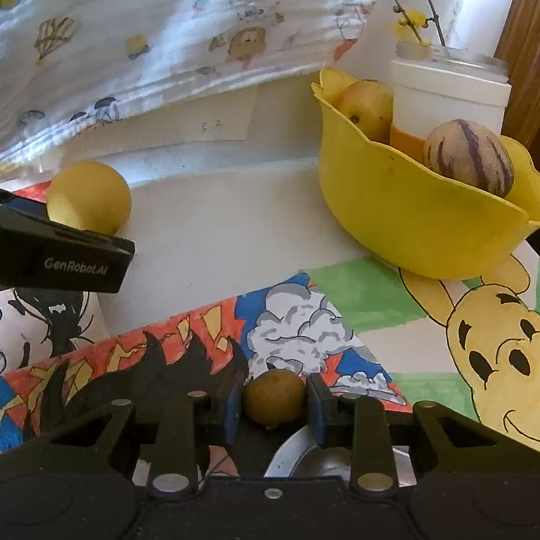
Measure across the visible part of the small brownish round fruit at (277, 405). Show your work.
Actual span ≈ 2.3 cm
Opposite edges: (265, 372), (284, 424)
Span in the image = sqrt((284 - 265)^2 + (424 - 372)^2) = 55 px
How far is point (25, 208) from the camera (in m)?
0.170
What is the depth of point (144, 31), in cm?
16.0
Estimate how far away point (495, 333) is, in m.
0.222
